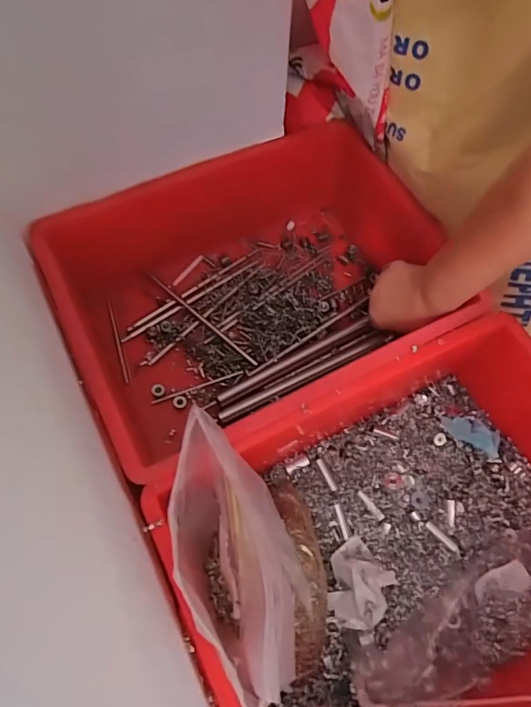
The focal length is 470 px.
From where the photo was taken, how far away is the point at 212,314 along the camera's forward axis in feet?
1.98

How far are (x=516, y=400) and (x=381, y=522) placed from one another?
0.19 meters

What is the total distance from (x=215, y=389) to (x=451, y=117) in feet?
1.23

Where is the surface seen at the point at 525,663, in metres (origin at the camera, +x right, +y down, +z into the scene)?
(0.240, 0.286, 0.431)

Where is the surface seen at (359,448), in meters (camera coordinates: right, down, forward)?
(0.106, 0.108, 0.527)

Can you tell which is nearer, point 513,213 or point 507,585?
point 513,213

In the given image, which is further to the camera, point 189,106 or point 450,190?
point 189,106

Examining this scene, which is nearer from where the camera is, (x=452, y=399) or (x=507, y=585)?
(x=507, y=585)

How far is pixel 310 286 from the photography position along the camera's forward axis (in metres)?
0.63

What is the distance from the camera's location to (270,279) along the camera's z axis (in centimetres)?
62.5

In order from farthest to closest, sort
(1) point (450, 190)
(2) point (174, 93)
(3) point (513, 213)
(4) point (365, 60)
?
(2) point (174, 93)
(1) point (450, 190)
(4) point (365, 60)
(3) point (513, 213)

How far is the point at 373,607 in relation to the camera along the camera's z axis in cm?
44.3

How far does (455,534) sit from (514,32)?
0.46 m

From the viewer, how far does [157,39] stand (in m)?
0.42

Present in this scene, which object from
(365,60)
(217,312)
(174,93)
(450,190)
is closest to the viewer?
(365,60)

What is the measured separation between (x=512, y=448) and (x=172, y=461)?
0.38 m

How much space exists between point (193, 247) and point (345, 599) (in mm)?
442

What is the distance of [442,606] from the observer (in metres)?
0.46

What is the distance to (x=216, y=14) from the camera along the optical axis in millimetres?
400

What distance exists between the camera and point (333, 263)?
64.2 cm

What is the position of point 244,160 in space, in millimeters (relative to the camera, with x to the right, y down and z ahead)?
(-24, -224, 541)

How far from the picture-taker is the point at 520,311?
1.723ft

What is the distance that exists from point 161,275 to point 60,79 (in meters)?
0.24
